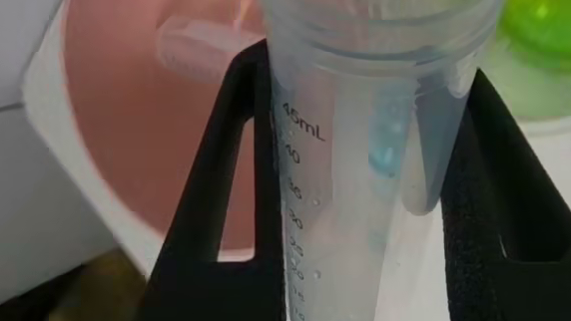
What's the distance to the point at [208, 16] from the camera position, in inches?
It's roughly 12.3 in from the lens.
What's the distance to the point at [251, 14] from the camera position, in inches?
It's roughly 12.1 in from the lens.
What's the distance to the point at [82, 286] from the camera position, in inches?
It's roughly 39.5 in from the lens.
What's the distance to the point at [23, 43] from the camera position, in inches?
It's roughly 15.5 in from the lens.
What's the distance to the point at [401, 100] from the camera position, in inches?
It's roughly 3.6 in from the lens.
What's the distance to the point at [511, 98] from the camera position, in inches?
It's roughly 10.5 in from the lens.
